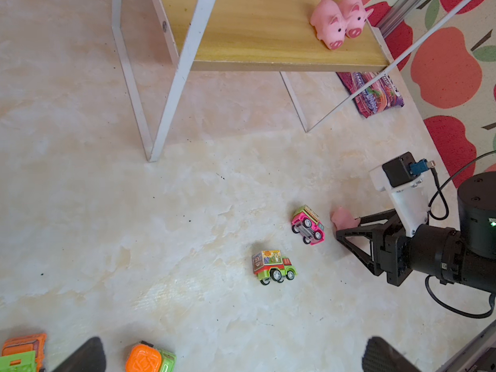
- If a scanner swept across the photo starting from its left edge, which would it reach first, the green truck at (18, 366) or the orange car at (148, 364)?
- the green truck
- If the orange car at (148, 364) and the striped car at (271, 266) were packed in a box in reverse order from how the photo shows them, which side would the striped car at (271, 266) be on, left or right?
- left
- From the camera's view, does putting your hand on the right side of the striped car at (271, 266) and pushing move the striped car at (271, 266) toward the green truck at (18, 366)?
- yes
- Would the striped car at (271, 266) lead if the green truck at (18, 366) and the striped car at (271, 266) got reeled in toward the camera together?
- no
